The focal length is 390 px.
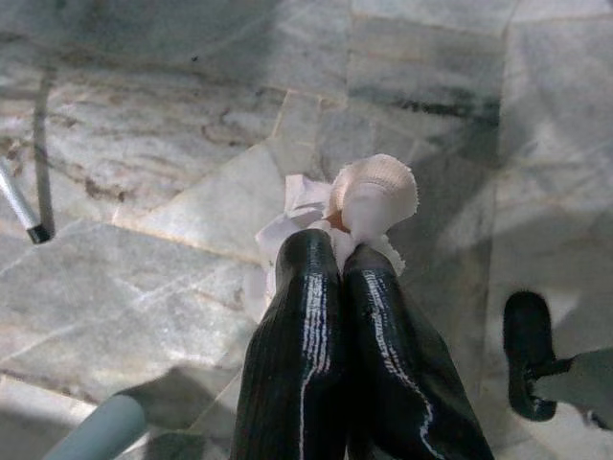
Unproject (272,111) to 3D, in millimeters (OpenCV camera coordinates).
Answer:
(-65, -220, 696)

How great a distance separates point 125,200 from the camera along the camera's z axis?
2.305 ft

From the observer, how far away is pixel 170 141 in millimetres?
707

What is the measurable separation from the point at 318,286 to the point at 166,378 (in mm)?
692

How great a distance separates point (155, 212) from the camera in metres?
0.695

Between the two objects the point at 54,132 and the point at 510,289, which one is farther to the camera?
the point at 54,132

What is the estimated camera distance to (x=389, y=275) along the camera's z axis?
74 mm

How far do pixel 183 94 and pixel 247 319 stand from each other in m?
0.431

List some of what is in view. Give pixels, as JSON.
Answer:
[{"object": "pale cloth", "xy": [369, 196]}]

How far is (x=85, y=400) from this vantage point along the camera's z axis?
678 mm

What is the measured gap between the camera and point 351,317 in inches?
2.55

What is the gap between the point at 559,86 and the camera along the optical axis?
0.669 metres

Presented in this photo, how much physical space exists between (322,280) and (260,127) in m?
0.664

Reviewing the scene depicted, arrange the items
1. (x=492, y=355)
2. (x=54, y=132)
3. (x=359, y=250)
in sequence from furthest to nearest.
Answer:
(x=54, y=132) > (x=492, y=355) > (x=359, y=250)

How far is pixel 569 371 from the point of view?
0.476 metres

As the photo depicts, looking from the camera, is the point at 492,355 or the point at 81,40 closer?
the point at 492,355

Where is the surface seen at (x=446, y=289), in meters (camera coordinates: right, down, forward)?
(0.234, 0.096, 0.647)

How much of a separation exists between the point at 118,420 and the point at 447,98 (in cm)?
76.8
